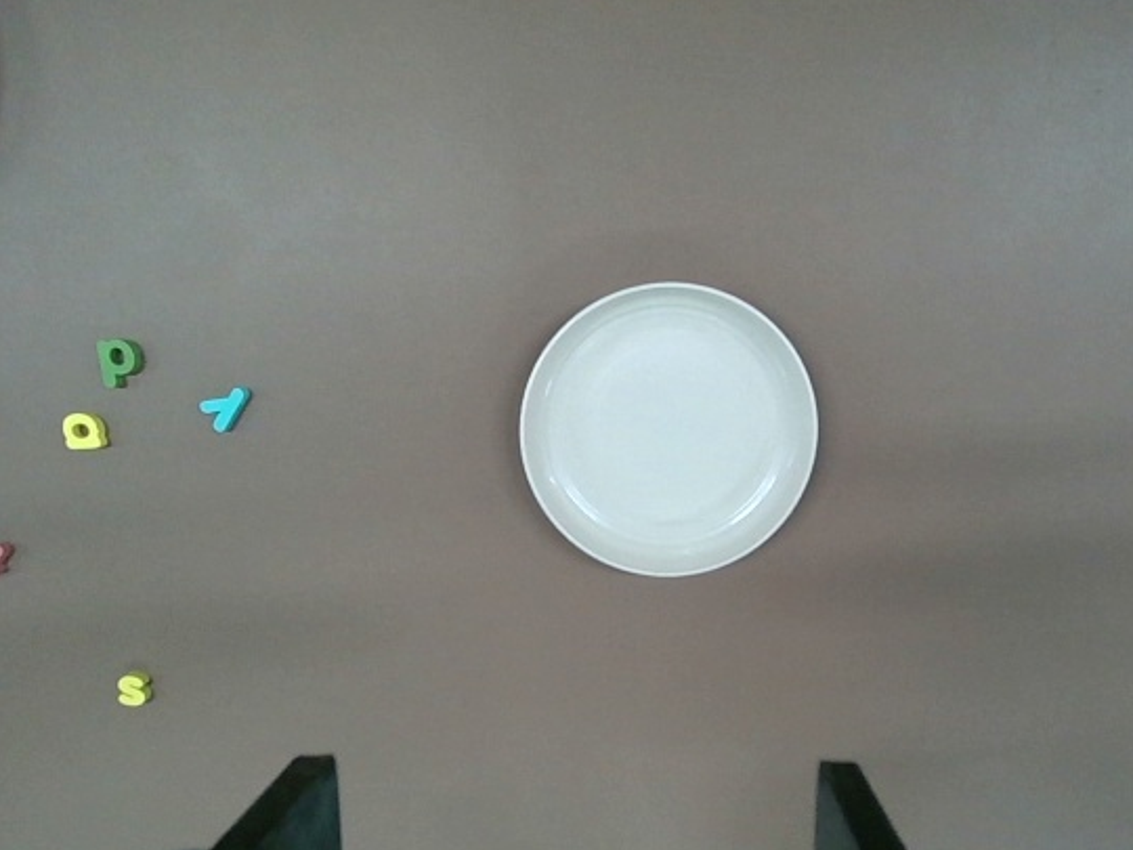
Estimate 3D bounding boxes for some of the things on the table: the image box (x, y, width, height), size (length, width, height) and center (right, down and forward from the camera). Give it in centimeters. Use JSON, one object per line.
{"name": "white plate", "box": [520, 283, 298, 294], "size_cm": [19.5, 19.3, 1.7], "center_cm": [7.0, 0.5, 55.4]}

